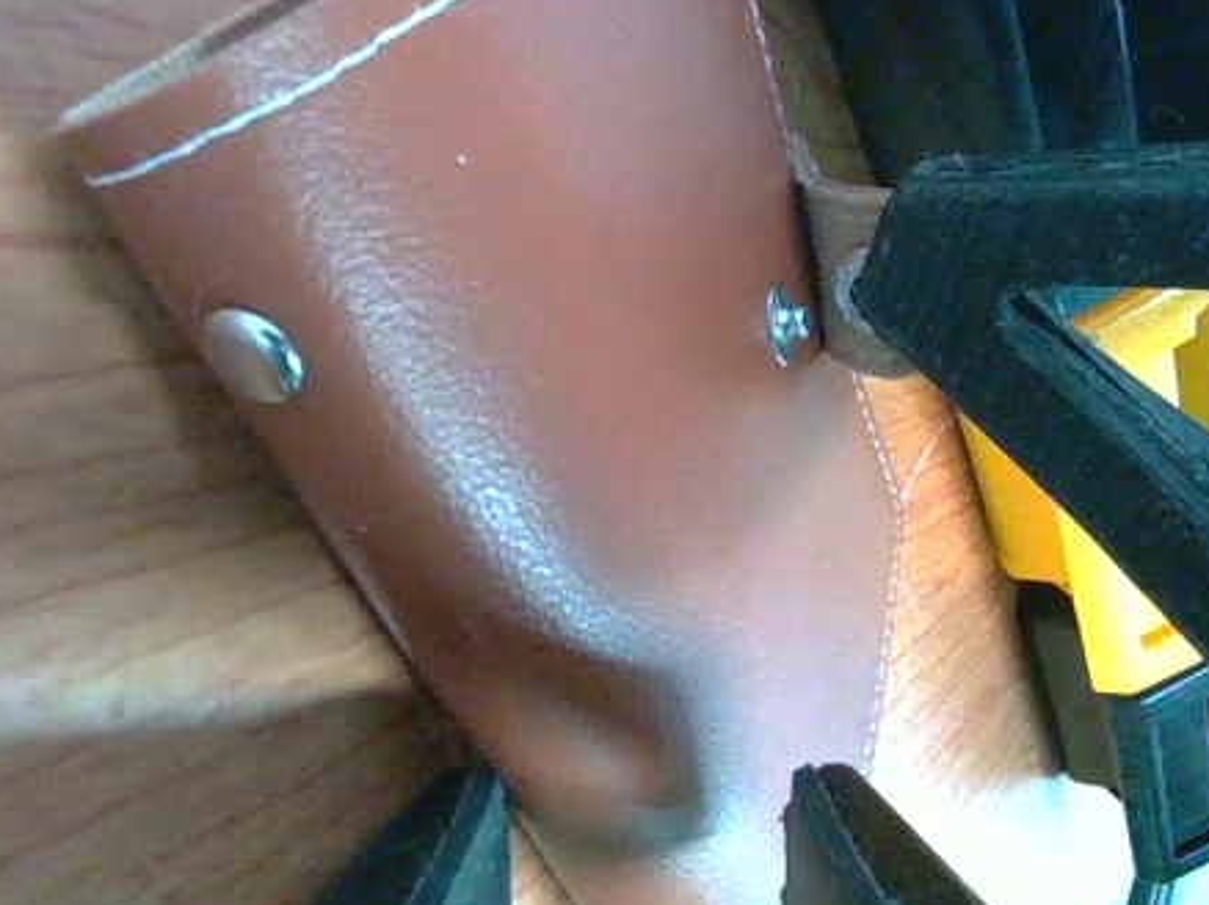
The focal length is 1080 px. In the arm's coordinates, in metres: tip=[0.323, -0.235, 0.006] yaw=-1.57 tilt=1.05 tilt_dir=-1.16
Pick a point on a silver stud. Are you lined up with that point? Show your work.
Silver stud: at (255, 360)
Where the gripper would land, going straight down: (638, 834)
Gap right in the image ~ -0.039 m
Gap up in the image ~ 0.042 m
Image right, in the arm's axes = (cos(yaw), sin(yaw)) = (cos(-1.57), sin(-1.57)) = (0.001, -1.000)
Image up, in the arm's axes = (-sin(yaw), cos(yaw)) = (1.000, 0.001)
Move = gap right * image right + gap up * image up = -0.039 * (0.001, -1.000) + 0.042 * (1.000, 0.001) = (0.042, 0.039) m
Target = tip + move = (0.323, -0.235) + (0.042, 0.039) = (0.365, -0.196) m
Distance to move = sqrt(0.042**2 + 0.039**2) = 0.057 m
Lined up (within 0.02 m)? 0.057 >= 0.02, so no
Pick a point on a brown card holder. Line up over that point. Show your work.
Brown card holder: at (456, 202)
Where the gripper would land, going straight down: (638, 834)
Gap right in the image ~ -0.029 m
Gap up in the image ~ 0.051 m
Image right, in the arm's axes = (cos(yaw), sin(yaw)) = (cos(-1.57), sin(-1.57)) = (0.001, -1.000)
Image up, in the arm's axes = (-sin(yaw), cos(yaw)) = (1.000, 0.001)
Move = gap right * image right + gap up * image up = -0.029 * (0.001, -1.000) + 0.051 * (1.000, 0.001) = (0.051, 0.029) m
Target = tip + move = (0.323, -0.235) + (0.051, 0.029) = (0.374, -0.206) m
Distance to move = sqrt(0.051**2 + 0.029**2) = 0.059 m
Lined up before the move (within 0.02 m)? 0.059 >= 0.02, so no
